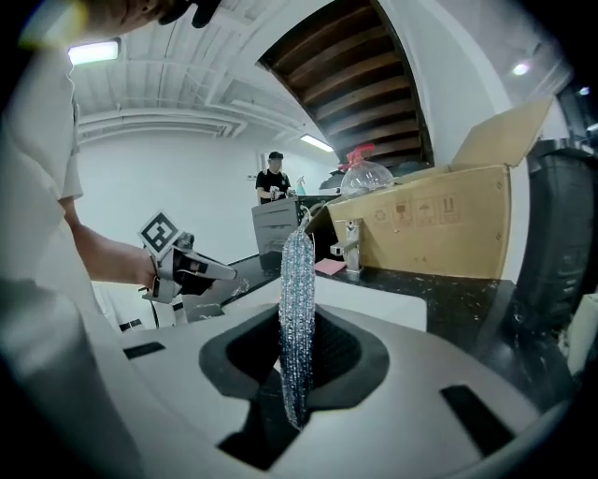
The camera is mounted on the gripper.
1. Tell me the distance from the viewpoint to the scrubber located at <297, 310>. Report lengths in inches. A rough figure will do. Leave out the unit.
3
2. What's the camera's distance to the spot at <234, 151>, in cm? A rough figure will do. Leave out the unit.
210
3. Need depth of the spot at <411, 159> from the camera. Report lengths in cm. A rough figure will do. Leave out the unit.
158
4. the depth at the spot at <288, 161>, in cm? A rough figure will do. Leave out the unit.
292
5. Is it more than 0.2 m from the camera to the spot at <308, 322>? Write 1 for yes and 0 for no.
0
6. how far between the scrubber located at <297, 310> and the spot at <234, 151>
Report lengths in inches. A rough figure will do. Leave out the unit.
109
